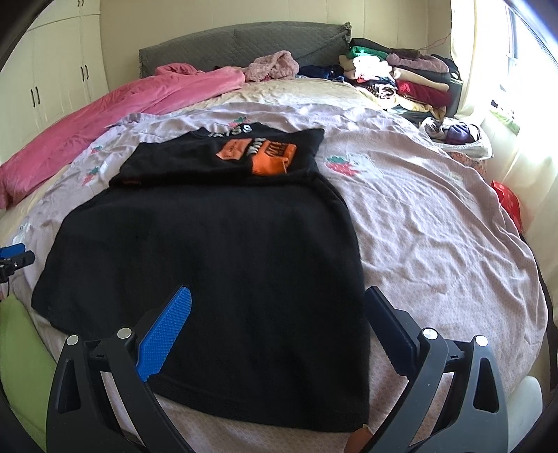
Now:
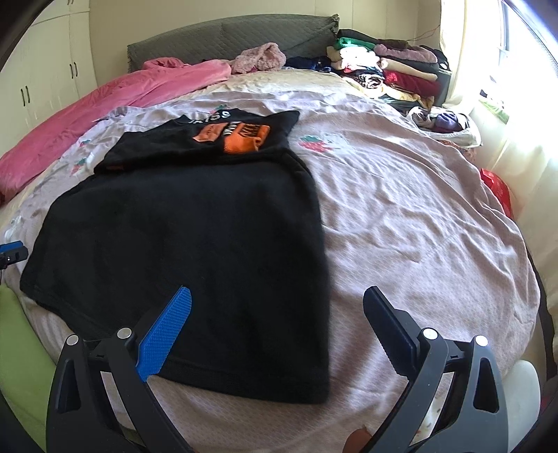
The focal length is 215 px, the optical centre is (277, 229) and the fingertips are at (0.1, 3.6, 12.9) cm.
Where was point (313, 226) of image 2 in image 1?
[353, 263]
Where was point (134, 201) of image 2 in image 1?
[158, 226]
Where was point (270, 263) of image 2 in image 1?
[312, 302]
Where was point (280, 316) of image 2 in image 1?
[323, 354]
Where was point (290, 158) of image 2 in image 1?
[322, 184]
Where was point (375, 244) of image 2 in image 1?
[408, 279]
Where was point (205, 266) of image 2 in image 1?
[242, 302]
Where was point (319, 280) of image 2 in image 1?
[360, 319]
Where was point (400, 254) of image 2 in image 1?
[430, 287]
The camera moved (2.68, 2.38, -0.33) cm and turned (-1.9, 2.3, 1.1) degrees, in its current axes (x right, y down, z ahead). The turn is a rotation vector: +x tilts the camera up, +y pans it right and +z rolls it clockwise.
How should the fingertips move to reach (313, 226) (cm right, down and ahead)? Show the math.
In image 1: (353, 263)
Lens distortion: too large to triangulate
Depth ≈ 17.7 cm
Right of the camera = (x − centre x) × depth / focal length = (313 − 277) × 17.7 / 215 = 3.0 cm
Down from the camera = (y − centre y) × depth / focal length = (226 − 229) × 17.7 / 215 = -0.2 cm
From the fingertips = (right, down, depth) − fingertips = (3.0, -0.2, 17.7) − (0.1, 3.6, 12.9) = (2.9, -3.8, 4.8) cm
Would closing now pinch that exact spot? no
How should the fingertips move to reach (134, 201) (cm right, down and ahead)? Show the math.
In image 1: (158, 226)
Lens distortion: too large to triangulate
Depth ≈ 20.6 cm
Right of the camera ≈ -16.5 cm
Down from the camera ≈ -3.1 cm
From the fingertips = (right, down, depth) − fingertips = (-16.5, -3.1, 20.6) − (0.1, 3.6, 12.9) = (-16.6, -6.7, 7.7) cm
Would closing now pinch that exact spot? no
